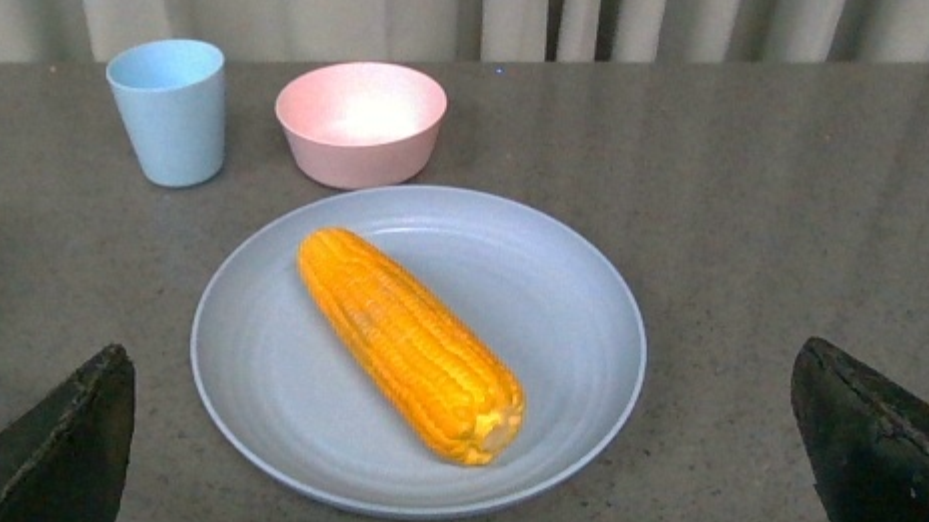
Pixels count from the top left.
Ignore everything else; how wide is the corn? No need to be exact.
From the image, the width of the corn is estimated at 5 cm.
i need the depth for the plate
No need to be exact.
The plate has a depth from the camera of 40 cm.
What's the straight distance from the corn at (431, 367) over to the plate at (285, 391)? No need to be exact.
The distance separating the corn at (431, 367) and the plate at (285, 391) is roughly 8 cm.
